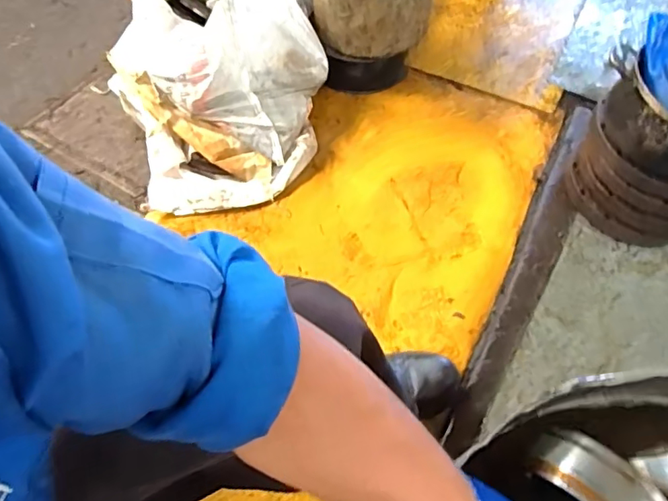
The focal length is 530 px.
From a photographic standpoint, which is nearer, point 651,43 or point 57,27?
point 651,43

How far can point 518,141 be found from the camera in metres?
1.21

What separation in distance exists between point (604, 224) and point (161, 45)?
945 mm

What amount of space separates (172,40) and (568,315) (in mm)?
922

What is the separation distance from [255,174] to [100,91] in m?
0.50

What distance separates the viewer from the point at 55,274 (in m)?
0.21

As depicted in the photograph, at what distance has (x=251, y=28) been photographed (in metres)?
1.01

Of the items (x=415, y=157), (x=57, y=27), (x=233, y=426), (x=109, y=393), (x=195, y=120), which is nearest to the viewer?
(x=109, y=393)

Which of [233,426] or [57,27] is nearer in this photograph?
[233,426]

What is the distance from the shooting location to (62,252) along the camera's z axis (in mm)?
208

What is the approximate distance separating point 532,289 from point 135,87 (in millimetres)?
911

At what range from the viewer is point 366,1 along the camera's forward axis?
3.498ft

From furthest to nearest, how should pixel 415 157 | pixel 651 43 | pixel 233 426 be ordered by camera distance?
pixel 415 157, pixel 651 43, pixel 233 426

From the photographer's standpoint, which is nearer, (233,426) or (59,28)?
(233,426)

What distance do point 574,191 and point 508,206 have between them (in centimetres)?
12.6

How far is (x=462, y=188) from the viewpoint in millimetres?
1143

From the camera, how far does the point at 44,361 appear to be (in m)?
0.21

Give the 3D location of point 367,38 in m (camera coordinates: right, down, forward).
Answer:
(0.074, -0.480, 1.159)

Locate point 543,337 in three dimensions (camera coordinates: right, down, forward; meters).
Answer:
(0.354, 0.143, 0.935)

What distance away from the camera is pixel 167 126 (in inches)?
42.87

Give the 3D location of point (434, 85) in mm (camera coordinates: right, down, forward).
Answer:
(252, -419, 1313)

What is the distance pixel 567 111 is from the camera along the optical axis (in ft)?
4.07

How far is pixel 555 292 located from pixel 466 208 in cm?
24.7
